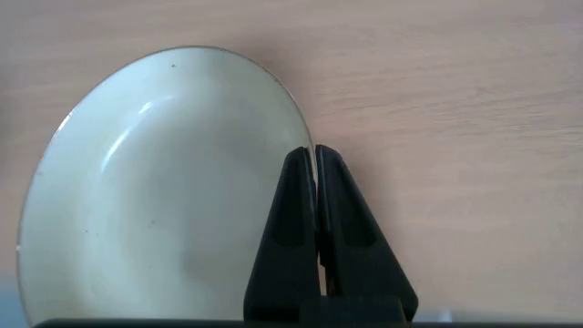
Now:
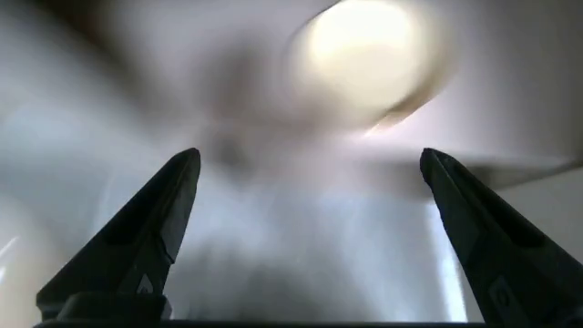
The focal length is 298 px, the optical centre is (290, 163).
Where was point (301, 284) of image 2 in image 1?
out of view
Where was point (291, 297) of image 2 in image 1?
out of view
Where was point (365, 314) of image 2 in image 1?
out of view
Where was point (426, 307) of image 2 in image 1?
out of view
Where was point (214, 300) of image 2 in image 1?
out of view
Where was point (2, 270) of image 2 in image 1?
out of view
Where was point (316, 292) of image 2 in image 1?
out of view
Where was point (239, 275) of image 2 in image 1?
out of view
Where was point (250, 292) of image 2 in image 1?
out of view
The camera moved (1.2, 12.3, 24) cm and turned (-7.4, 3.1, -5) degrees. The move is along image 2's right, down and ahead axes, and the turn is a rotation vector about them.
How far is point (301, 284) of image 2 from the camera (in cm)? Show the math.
Same point in image 1: out of view, so can't triangulate
Depth by eye ~ 66.7 cm
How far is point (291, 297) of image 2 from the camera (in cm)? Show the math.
Same point in image 1: out of view, so can't triangulate
Depth by eye ~ 66.6 cm
